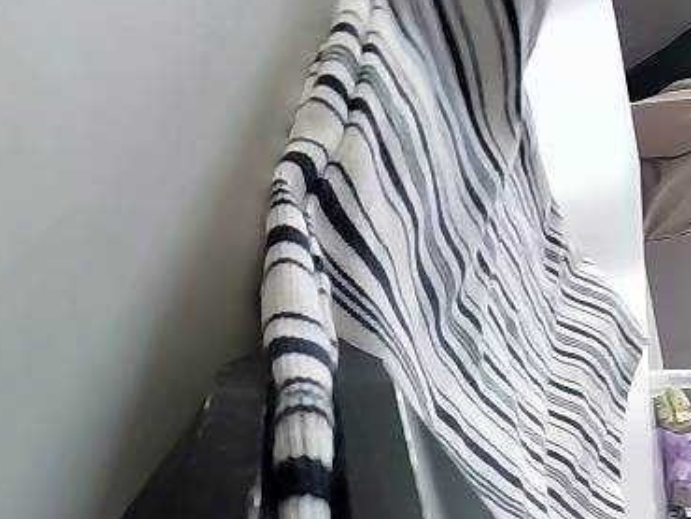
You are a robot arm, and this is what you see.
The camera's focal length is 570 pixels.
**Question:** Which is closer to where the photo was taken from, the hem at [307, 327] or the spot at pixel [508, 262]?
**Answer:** the hem at [307, 327]

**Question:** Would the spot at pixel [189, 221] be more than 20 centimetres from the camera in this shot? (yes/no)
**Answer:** no

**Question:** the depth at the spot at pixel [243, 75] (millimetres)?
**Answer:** 99 millimetres

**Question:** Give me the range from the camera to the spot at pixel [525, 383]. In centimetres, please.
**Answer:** 19.2 centimetres

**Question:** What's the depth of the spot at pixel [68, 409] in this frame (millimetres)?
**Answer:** 67 millimetres

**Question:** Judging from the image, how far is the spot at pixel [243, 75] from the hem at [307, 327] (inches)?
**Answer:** 1.8 inches

